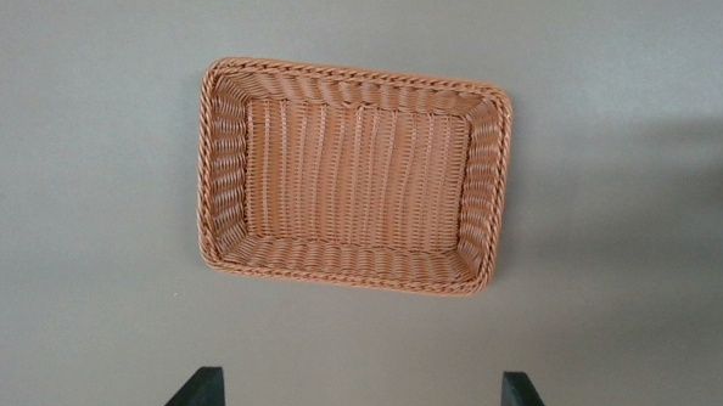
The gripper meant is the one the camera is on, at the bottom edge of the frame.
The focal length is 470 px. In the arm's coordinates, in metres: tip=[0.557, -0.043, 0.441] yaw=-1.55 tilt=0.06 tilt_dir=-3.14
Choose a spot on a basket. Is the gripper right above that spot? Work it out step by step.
Basket: pixel (347, 176)
Where the gripper would land: (385, 218)
Error right in the image ≈ -0.046 m
Error up in the image ≈ 0.054 m
Image right, in the arm's axes = (cos(yaw), sin(yaw)) = (cos(-1.55), sin(-1.55)) = (0.021, -1.000)
Image up, in the arm's axes = (-sin(yaw), cos(yaw)) = (1.000, 0.021)
Move = error right · image right + error up · image up = -0.046 · (0.021, -1.000) + 0.054 · (1.000, 0.021) = (0.053, 0.047) m
Target = tip + move = (0.557, -0.043) + (0.053, 0.047) = (0.610, 0.004) m
Length of the move = √(0.053² + 0.047²) = 0.071 m
Lined up (within 0.02 m)? 0.071 ≥ 0.02, so no
